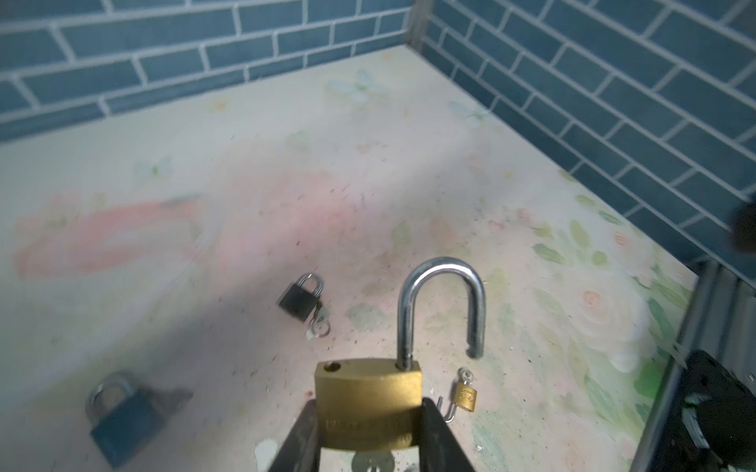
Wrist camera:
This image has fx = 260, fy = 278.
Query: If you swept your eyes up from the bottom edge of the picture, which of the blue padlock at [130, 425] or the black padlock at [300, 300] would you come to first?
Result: the blue padlock
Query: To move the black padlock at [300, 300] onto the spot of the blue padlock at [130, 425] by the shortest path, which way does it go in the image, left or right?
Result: left
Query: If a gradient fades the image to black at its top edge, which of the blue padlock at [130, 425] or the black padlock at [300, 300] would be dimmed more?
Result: the black padlock
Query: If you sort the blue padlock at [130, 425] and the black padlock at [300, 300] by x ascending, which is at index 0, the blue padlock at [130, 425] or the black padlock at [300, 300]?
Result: the blue padlock
